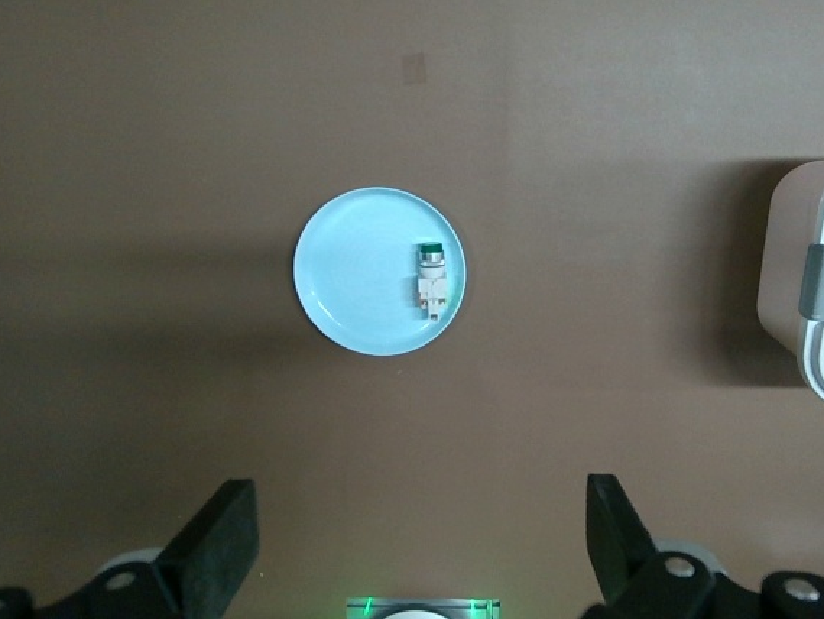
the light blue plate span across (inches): 7.3
